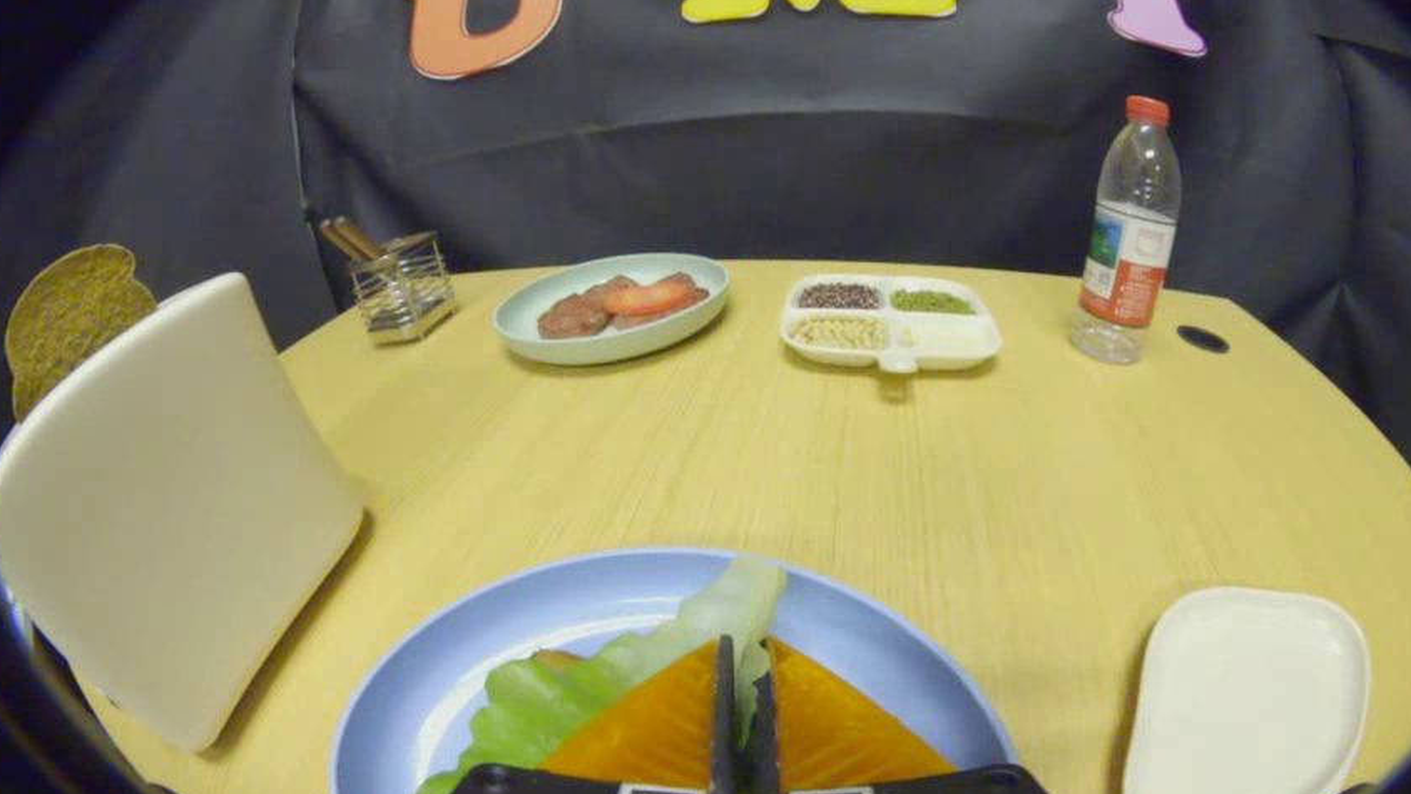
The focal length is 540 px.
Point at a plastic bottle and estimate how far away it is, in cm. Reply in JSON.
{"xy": [1141, 173], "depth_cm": 27.4}
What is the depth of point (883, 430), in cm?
30.5
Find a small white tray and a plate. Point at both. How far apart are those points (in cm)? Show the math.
Small white tray: pixel (925, 340), depth ≈ 37.1 cm
Plate: pixel (584, 599), depth ≈ 18.7 cm
Difference across the image ≈ 23.2 cm
Depth difference = 37.1 - 18.7 = 18.4 cm
Straight-line distance = √(difference across the image² + depth difference²) = √(23.2² + 18.4²) = 29.6 cm
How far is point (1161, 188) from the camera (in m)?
0.273
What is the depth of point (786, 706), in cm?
10.2
